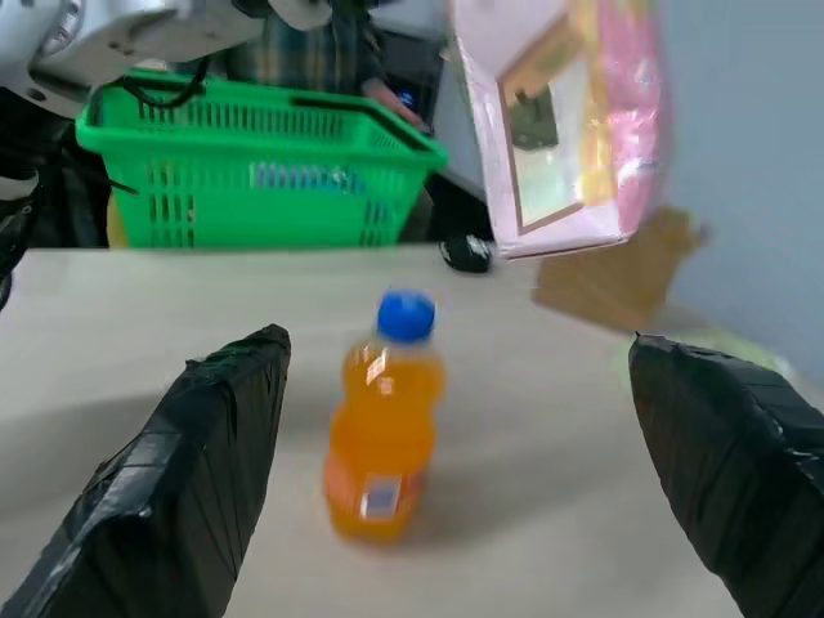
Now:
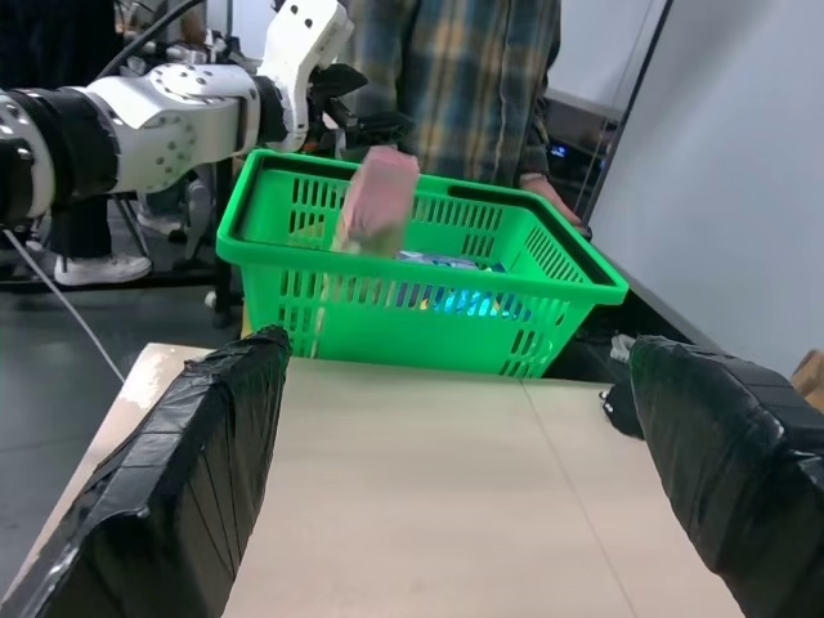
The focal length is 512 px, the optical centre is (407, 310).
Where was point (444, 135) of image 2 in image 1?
[282, 59]
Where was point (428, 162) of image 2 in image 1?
[272, 82]
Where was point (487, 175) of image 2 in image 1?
[329, 93]
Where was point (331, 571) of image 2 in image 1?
hidden
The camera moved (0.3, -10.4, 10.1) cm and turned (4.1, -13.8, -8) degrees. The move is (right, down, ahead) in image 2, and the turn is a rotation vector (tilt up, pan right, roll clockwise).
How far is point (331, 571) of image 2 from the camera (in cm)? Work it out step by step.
Same point in image 1: hidden, so can't triangulate
Depth by eye ≈ 32.9 cm
